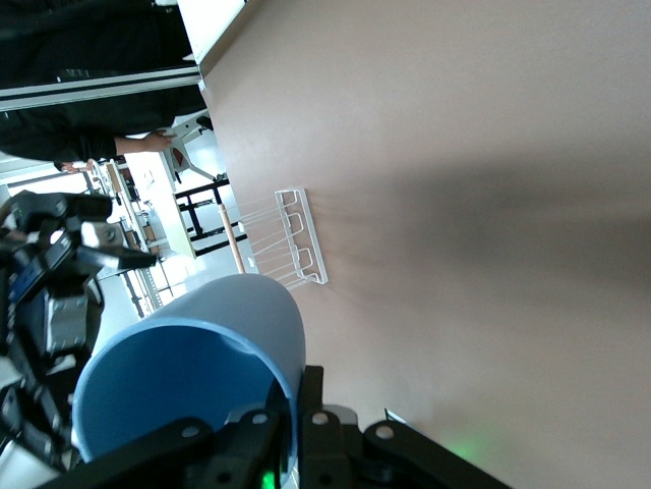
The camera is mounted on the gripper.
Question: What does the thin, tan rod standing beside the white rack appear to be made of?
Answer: Wood

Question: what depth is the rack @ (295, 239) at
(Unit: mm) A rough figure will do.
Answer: 1010

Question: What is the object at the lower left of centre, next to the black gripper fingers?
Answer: It is a light blue cup.

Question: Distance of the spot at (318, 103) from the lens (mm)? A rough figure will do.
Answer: 723

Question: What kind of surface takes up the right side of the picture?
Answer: A plain, smooth greyish-beige tabletop

